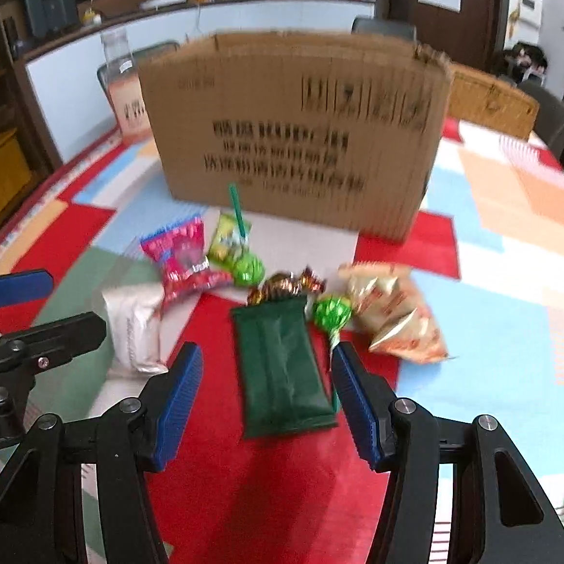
[request] 2.7 cm of clearance, enough for the dark green packet? True or false?
[reply] false
[request] How far away does the wicker basket at pixel (482, 100) sit from the point where this was shot? No need to be exact.
[reply] The distance between the lens and the wicker basket at pixel (482, 100) is 38 cm.
[request] From where this photo was taken, how far away is the dark green packet? No need to be exact.
[reply] Seen from the camera, the dark green packet lies at a depth of 16 cm.
[request] how far away is the dark green packet at pixel (285, 398) from the wicker basket at pixel (482, 100)
No need to be exact.
[reply] distance from the wicker basket at pixel (482, 100) to the dark green packet at pixel (285, 398) is roughly 59 cm
